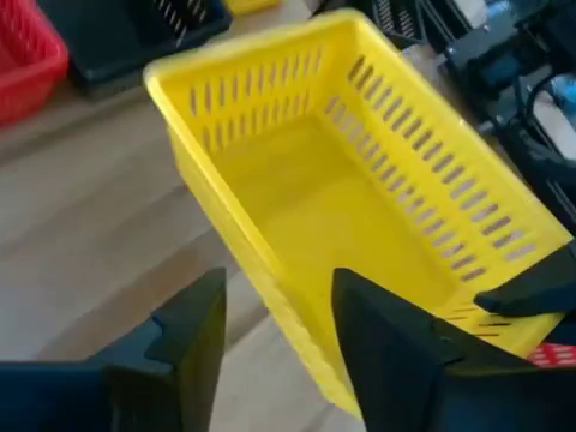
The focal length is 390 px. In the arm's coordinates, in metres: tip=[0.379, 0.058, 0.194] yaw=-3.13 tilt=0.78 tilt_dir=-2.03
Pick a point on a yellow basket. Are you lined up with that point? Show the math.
Yellow basket: pixel (342, 175)
Going straight down, the gripper lands at: (154, 327)
Offset right in the picture ≈ 0.101 m
Offset up in the picture ≈ 0.097 m
Picture right, in the arm's axes = (cos(yaw), sin(yaw)) = (cos(-3.13), sin(-3.13)) = (-1.000, -0.012)
Picture up, in the arm's axes = (-sin(yaw), cos(yaw)) = (0.012, -1.000)
Move = offset right * picture right + offset up * picture up = 0.101 * (-1.000, -0.012) + 0.097 * (0.012, -1.000) = (-0.100, -0.098) m
Goal = tip + move = (0.379, 0.058) + (-0.100, -0.098) = (0.279, -0.040) m
Distance to move = sqrt((-0.100)^2 + (-0.098)^2) = 0.140 m
Lined up (within 0.02 m)? 0.140 >= 0.02, so no
